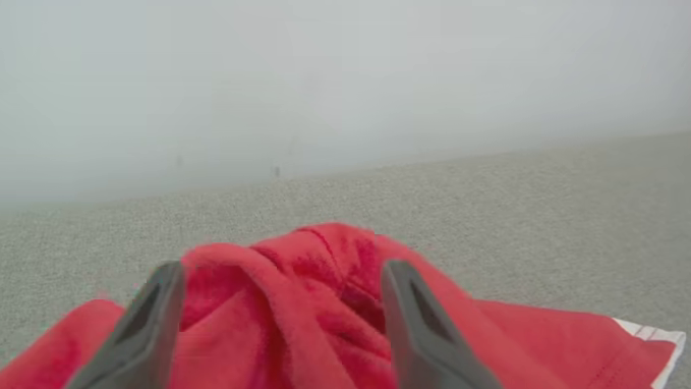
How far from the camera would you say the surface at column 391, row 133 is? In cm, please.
About 50.1 centimeters.
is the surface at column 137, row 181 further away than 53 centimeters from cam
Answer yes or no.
no
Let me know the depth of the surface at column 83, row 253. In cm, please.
Close to 22.8 centimeters.
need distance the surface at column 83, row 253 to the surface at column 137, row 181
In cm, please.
It comes to 20.9 centimeters.
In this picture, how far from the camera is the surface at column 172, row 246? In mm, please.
242 millimeters, roughly.
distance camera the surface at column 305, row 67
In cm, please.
Its depth is about 42.6 centimeters.
